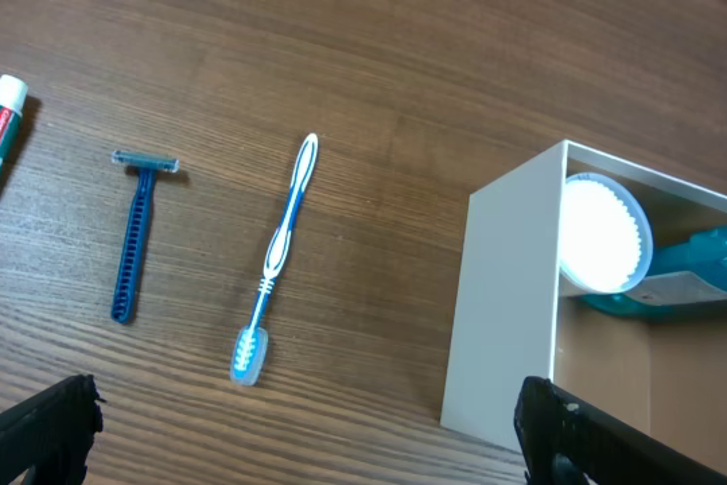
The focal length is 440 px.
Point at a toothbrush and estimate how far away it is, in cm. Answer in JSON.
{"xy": [252, 341], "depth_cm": 27.6}
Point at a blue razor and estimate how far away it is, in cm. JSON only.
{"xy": [151, 163], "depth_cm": 29.4}
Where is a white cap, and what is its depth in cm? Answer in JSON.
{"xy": [7, 96], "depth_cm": 27.9}
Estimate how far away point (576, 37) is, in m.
0.434
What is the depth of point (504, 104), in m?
0.393
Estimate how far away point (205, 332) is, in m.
0.291
